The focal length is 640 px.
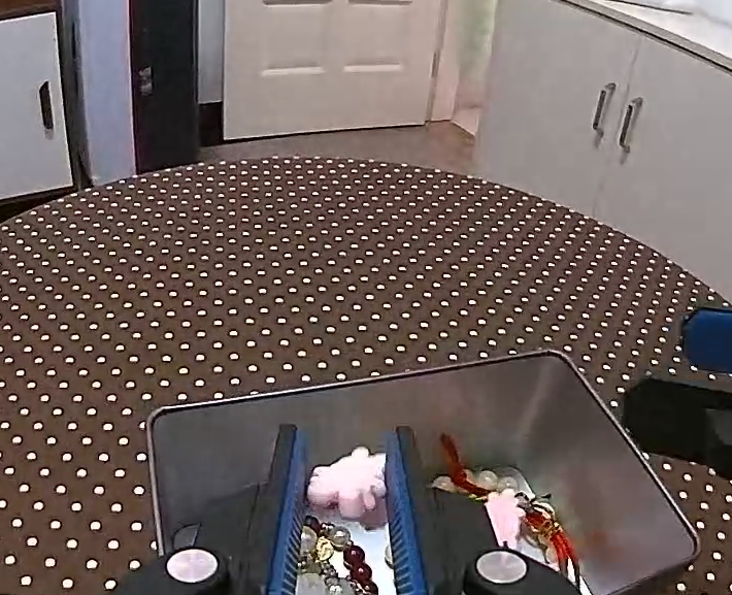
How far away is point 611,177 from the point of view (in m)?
1.119

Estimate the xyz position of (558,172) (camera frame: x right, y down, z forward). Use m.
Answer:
(0.397, -0.255, 1.247)

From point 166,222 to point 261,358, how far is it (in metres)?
0.145

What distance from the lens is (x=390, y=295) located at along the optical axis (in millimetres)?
353

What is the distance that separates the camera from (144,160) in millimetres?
1703

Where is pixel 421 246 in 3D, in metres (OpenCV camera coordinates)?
(0.035, -0.032, 0.397)

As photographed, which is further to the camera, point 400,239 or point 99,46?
point 99,46

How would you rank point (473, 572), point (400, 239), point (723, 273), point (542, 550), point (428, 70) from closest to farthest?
1. point (473, 572)
2. point (542, 550)
3. point (400, 239)
4. point (723, 273)
5. point (428, 70)

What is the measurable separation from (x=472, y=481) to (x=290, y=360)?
0.355 feet

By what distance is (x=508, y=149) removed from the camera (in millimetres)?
1363

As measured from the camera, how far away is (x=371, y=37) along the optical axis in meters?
2.183

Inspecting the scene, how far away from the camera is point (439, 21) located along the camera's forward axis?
225.0cm

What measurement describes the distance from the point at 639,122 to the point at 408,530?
1113mm

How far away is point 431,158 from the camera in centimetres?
227.4

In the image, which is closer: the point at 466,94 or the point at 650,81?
the point at 650,81

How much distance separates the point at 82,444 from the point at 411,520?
0.201 m

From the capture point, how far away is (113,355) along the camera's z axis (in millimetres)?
290

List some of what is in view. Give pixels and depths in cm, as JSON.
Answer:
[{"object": "metal tin", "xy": [343, 395], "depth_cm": 19.7}, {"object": "pale pink flower-shaped charm", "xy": [348, 484], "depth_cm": 12.3}]
